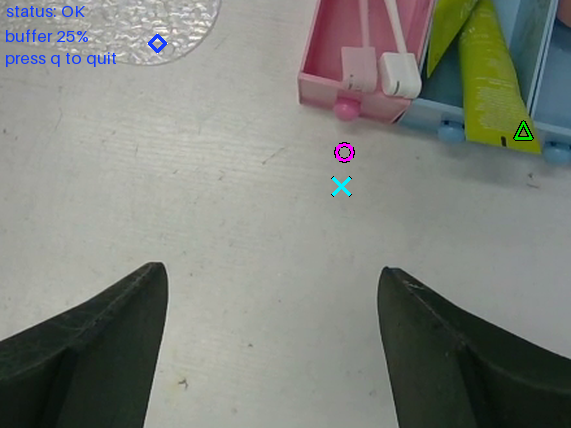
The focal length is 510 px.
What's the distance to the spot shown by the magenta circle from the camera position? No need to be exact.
40 cm, roughly.
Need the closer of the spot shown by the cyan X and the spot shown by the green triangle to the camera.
Should be the spot shown by the green triangle.
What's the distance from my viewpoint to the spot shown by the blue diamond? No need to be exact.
About 40 cm from the camera.
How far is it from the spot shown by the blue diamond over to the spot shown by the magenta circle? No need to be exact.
Roughly 17 cm.
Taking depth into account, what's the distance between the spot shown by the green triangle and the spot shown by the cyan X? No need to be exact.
14 cm
